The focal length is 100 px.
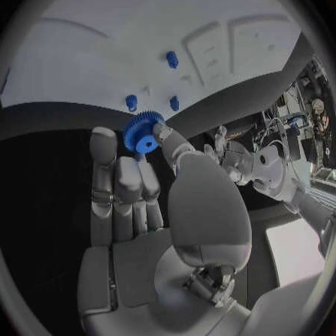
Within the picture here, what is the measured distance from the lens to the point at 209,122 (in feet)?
1.545

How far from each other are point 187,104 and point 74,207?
21.94 inches

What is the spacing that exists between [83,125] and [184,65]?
24.1 centimetres

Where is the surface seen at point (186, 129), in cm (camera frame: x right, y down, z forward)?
(9.5, -15.5, 49.4)

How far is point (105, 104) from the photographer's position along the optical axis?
0.154m

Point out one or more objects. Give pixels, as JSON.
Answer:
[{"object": "gear", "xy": [143, 132]}]

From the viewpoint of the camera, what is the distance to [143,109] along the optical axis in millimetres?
218

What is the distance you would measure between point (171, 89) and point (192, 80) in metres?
0.043

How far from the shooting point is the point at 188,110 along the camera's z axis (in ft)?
1.003

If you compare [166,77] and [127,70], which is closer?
[127,70]

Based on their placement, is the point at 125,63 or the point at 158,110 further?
the point at 158,110

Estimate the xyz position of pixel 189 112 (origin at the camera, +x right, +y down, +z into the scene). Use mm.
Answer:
(74, -150, 318)

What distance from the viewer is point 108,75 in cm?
10.4

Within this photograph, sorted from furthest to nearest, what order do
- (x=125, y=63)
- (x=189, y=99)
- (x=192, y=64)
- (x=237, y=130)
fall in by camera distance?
1. (x=237, y=130)
2. (x=189, y=99)
3. (x=192, y=64)
4. (x=125, y=63)

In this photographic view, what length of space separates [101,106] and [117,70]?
0.079 metres

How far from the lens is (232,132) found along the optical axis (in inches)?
46.73

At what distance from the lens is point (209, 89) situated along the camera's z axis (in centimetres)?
19.9

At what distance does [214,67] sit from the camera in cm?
13.2
